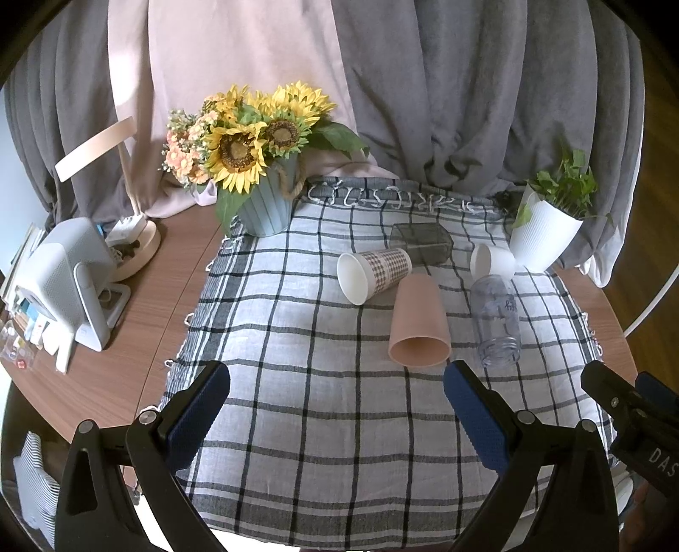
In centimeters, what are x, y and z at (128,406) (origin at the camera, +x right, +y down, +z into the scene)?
(-29.1, 16.5, 25.1)

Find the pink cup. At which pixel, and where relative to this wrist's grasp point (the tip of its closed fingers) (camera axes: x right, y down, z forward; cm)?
(418, 327), offset (9.0, 0.8, 14.3)

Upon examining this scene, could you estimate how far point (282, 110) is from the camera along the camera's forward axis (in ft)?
0.936

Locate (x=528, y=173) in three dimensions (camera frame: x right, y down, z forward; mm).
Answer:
(463, -278, 457)

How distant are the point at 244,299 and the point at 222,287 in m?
0.050

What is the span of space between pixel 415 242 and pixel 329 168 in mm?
268

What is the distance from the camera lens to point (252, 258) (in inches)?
17.06

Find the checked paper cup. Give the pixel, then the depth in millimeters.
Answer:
(376,274), 335 millimeters

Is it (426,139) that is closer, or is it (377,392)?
(377,392)

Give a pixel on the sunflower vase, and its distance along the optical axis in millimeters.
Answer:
[267, 208], 422 millimeters

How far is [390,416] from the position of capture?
0.267 meters

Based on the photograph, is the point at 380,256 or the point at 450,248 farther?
the point at 450,248

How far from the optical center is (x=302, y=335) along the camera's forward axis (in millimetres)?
337

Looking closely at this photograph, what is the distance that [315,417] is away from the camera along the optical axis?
0.872 ft

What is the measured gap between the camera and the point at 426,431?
0.253m

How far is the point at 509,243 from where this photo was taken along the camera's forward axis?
18.77 inches

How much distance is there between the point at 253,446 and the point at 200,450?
6.8 cm

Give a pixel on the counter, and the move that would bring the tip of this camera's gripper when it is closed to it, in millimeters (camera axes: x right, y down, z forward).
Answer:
(127, 340), offset (-339, 50, 188)

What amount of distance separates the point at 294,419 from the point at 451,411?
18.4 cm

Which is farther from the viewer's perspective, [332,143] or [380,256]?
[332,143]

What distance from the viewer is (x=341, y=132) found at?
0.404 meters
